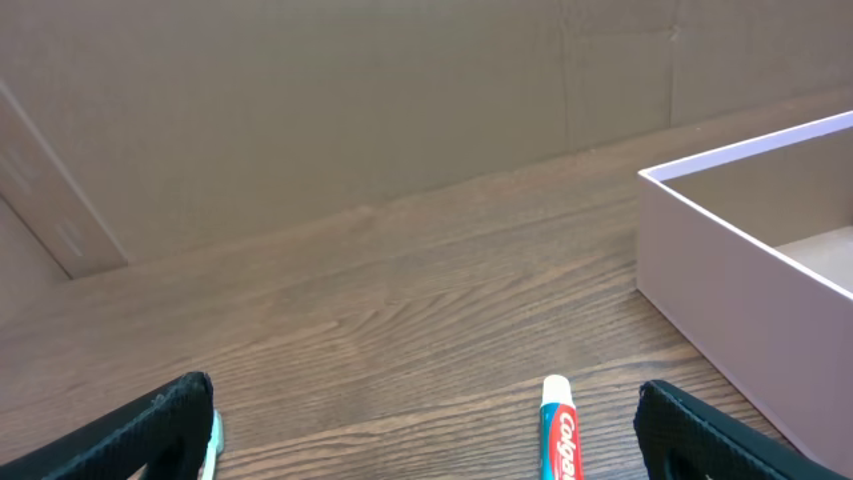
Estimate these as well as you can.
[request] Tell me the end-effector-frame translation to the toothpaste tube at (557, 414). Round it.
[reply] 0.07 metres right / 0.12 metres down / 0.11 metres forward
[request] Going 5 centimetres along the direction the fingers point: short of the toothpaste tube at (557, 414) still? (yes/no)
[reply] yes
